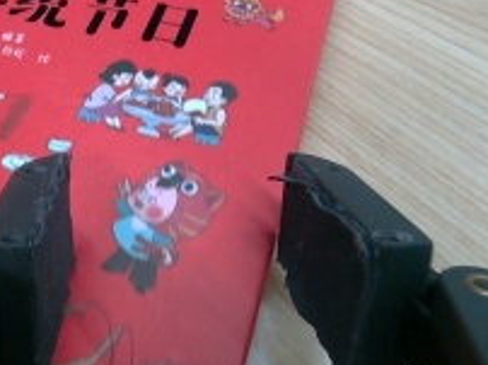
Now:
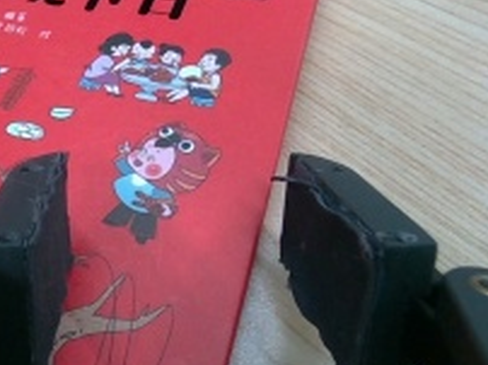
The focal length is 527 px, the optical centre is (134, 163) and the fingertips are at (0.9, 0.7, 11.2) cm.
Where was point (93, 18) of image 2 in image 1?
[94, 42]
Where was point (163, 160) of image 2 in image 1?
[164, 202]
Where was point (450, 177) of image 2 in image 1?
[460, 226]
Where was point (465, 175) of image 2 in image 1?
[475, 224]
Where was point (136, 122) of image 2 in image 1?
[137, 159]
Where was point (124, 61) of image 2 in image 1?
[126, 91]
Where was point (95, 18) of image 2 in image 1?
[96, 42]
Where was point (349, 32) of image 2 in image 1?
[358, 65]
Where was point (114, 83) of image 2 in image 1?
[115, 115]
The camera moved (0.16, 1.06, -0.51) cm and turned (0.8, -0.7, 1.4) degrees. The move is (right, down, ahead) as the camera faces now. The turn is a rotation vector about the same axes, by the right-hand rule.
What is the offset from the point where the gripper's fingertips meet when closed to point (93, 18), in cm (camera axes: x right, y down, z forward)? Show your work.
Match in image 1: (94, 42)
Lens distortion: small
Without the rotation = (94, 42) rotated by (-0.8, 0.7, -1.4) degrees = (98, 51)
Disparity in y = 51 - 18 = 33 px
Pixels from centre = 51 - 163 = -112 px
Depth = (focal length * move down - pixels from centre * move ahead) / disparity = (527 * 1.06 - (-112) * (-0.51)) / 33 = (558.62 - 57.12) / 33 = 501.5 / 33 = 15.2 cm
Right of the camera = (x - centre x) * depth / focal length = (93 - 134) * 15.2 / 527 = -1.2 cm
Down from the camera = (y - centre y) * depth / focal length = (18 - 163) * 15.2 / 527 = -4.2 cm
Offset = (right, down, depth) - fingertips = (-1.2, -4.2, 15.2) - (0.9, 0.7, 11.2) = (-2.1, -4.9, 4.0) cm
If I closed now, would that point be between the fingertips? no
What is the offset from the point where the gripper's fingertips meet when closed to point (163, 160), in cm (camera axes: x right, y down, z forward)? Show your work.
Match in image 1: (164, 202)
Lens distortion: small
Without the rotation = (164, 202) rotated by (-0.8, 0.7, -1.4) degrees = (172, 209)
Disparity in y = 209 - 160 = 49 px
Pixels from centre = 209 - 163 = 46 px
Depth = (focal length * move down - pixels from centre * move ahead) / disparity = (527 * 1.06 - 46 * (-0.51)) / 49 = (558.62 - (-23.46)) / 49 = 582.08 / 49 = 11.9 cm
Right of the camera = (x - centre x) * depth / focal length = (163 - 134) * 11.9 / 527 = 0.7 cm
Down from the camera = (y - centre y) * depth / focal length = (160 - 163) * 11.9 / 527 = -0.1 cm
Offset = (right, down, depth) - fingertips = (0.7, -0.1, 11.9) - (0.9, 0.7, 11.2) = (-0.2, -0.8, 0.7) cm
If I closed now, would that point be between the fingertips? maybe
